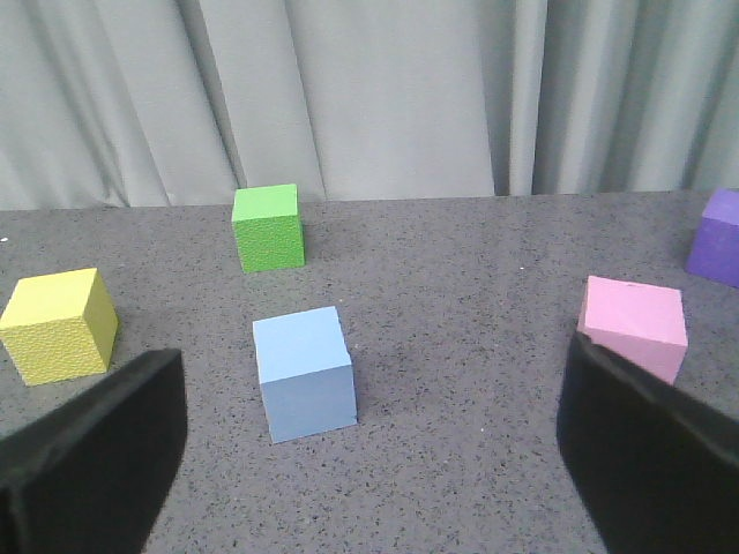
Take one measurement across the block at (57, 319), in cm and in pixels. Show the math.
Physical size ≈ 8.3 cm
Endpoints: (50, 275), (67, 377)
Size in the image = sqrt((67 - 50)^2 + (377 - 275)^2) = 103 px
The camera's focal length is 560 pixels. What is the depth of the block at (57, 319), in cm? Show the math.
Distance from the camera = focal length * physical size / size in the image = 560 * 8.3 / 103 = 45.1 cm
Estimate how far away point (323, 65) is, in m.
0.595
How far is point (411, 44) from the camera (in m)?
0.568
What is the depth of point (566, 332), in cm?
46.2
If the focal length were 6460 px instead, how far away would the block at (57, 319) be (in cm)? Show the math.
Distance from the camera = focal length * physical size / size in the image = 6460 * 8.3 / 103 = 520.6 cm
